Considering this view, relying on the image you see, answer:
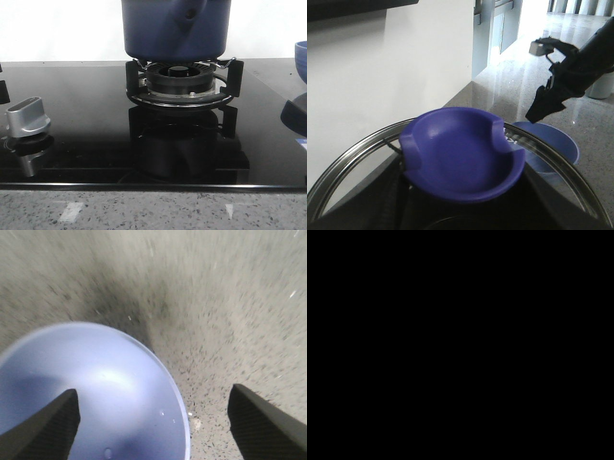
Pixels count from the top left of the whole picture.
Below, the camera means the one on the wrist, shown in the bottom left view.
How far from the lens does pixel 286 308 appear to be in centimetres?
22.0

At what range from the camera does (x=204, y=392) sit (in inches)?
8.57

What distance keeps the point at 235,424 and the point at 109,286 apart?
0.592 feet

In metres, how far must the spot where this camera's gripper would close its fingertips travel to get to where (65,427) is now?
0.043

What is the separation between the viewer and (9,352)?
6.70 inches

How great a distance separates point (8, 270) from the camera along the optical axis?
25.4 centimetres

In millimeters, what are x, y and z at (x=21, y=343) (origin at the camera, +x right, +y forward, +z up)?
(-97, 172, -2)

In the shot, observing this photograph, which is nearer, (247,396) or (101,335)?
(247,396)

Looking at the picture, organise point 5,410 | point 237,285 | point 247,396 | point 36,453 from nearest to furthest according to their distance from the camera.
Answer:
point 36,453
point 247,396
point 5,410
point 237,285

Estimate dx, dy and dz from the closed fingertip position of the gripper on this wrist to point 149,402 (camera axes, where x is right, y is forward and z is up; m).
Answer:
(-0.006, 0.088, -0.023)

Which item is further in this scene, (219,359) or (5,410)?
(219,359)

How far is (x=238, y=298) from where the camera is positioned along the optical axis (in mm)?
225

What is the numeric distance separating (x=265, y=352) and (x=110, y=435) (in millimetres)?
160

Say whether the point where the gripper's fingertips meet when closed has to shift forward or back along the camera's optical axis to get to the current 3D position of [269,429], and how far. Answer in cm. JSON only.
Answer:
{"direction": "back", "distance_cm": 3.5}

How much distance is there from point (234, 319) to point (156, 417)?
115 millimetres

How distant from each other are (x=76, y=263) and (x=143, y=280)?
73 millimetres

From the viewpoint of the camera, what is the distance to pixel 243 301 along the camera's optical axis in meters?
0.224

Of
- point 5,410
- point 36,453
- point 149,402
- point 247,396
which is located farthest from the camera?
point 149,402

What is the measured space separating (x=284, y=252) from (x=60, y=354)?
0.734 ft

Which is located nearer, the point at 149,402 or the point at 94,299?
the point at 149,402

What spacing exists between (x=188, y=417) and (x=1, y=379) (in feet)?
0.507

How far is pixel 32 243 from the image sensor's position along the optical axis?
255mm

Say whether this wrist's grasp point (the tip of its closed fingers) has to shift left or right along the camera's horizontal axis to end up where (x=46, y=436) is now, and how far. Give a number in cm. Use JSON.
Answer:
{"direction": "left", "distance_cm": 3.9}

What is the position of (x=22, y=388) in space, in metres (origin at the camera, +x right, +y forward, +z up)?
(-0.102, 0.182, -0.037)

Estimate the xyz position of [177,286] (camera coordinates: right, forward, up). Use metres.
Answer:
(0.022, 0.232, 0.053)

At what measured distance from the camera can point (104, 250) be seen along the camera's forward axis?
245 mm

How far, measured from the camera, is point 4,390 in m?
0.169
